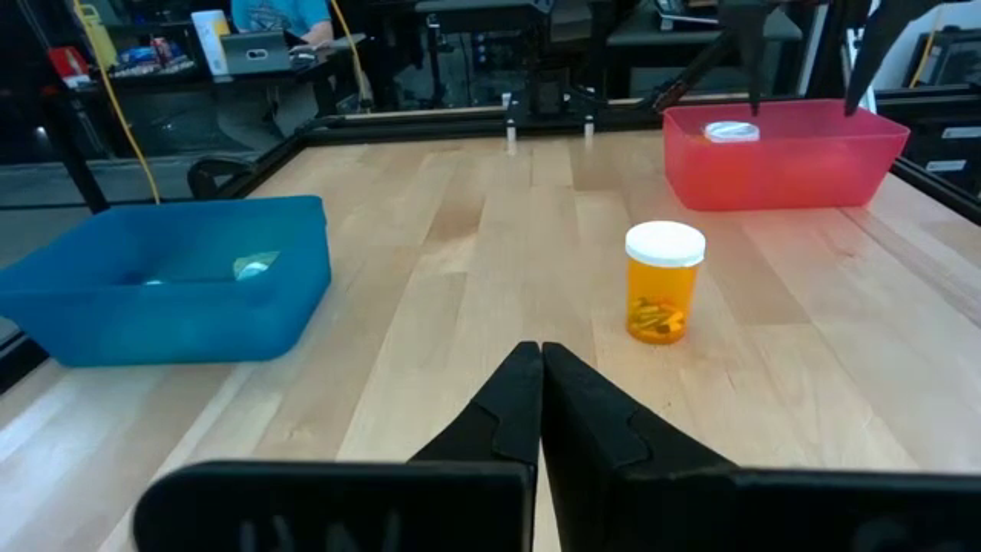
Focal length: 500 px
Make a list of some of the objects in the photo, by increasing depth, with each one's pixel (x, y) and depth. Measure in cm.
orange pill bottle: [664, 259]; 28.0 cm
white bottle cap: [666, 244]; 29.1 cm
blue plastic bin: [26, 325]; 30.4 cm
red plastic bin: [808, 154]; 43.1 cm
laptop: [255, 52]; 198.8 cm

